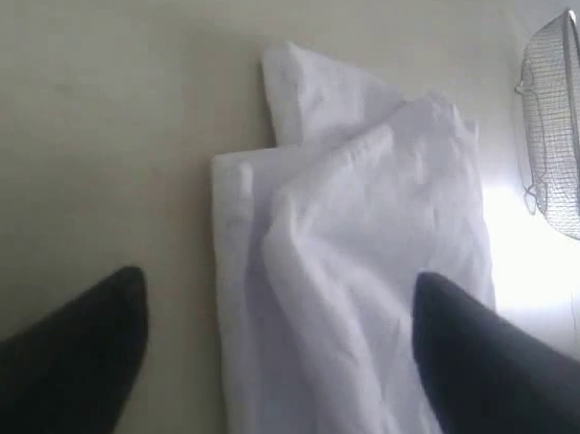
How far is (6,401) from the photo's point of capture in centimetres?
6.3

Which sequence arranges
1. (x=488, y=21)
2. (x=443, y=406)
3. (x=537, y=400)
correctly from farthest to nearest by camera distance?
1. (x=488, y=21)
2. (x=443, y=406)
3. (x=537, y=400)

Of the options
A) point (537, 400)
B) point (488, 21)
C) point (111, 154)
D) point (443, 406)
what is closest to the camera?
point (537, 400)

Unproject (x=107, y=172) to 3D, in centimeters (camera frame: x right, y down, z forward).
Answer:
(-4.8, -1.2, 13.5)

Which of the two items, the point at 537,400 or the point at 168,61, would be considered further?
the point at 168,61

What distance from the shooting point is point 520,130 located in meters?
0.62

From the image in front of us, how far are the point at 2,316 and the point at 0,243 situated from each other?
0.052 feet

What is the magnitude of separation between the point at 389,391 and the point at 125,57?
0.15m

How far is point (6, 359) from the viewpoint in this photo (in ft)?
0.25

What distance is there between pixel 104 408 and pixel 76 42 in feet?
0.30

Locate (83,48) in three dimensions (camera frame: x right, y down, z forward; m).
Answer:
(-0.053, -0.044, 0.133)

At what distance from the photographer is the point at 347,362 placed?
17.4 cm

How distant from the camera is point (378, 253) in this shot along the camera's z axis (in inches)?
8.21

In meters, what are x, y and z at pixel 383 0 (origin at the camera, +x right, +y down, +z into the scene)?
(0.057, -0.133, 0.309)

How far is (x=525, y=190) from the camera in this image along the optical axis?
2.000ft

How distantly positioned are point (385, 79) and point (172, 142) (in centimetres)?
18.6

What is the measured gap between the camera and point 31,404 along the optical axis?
0.07 m

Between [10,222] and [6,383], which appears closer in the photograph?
[6,383]

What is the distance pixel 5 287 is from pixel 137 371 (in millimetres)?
36

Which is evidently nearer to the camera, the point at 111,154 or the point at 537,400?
the point at 537,400

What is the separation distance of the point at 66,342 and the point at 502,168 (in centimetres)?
52.3

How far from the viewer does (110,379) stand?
0.308 ft

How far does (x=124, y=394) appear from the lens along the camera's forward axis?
0.315 ft
